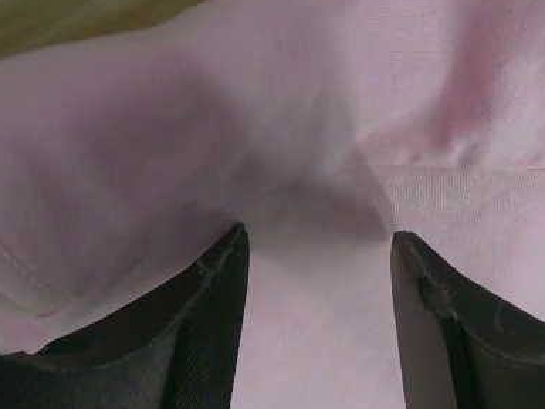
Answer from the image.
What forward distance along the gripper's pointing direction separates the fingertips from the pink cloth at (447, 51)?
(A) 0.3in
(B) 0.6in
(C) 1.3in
(C) 1.3in
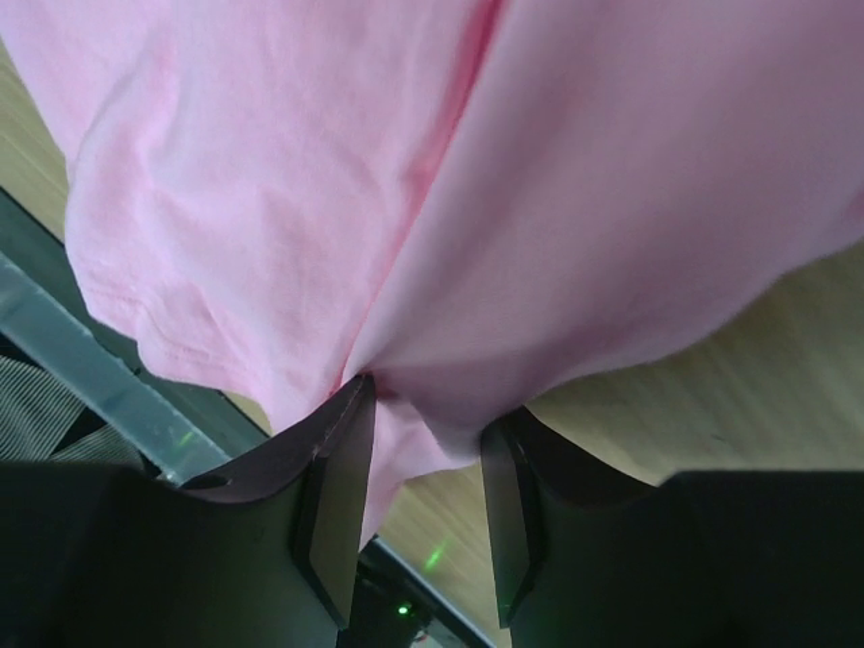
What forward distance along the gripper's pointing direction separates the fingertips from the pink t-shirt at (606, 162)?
0.2in
